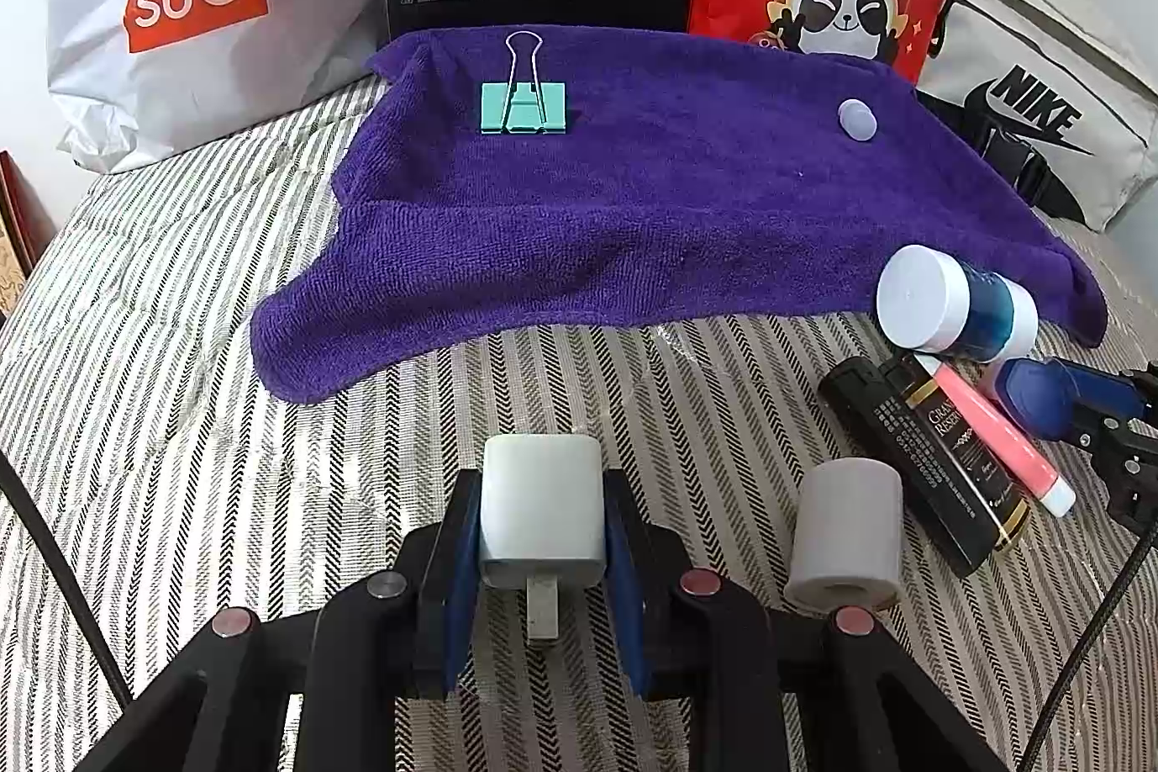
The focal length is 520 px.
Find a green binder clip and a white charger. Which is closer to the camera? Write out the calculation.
Green binder clip: at (518, 107), depth ≈ 23.1 cm
White charger: at (541, 509), depth ≈ 10.0 cm
Depths: 10.0 < 23.1
Answer: white charger
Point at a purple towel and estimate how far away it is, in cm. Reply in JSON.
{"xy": [705, 179], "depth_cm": 21.4}
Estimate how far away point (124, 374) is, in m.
0.15
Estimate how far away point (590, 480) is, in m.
0.10
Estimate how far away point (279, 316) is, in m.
0.13
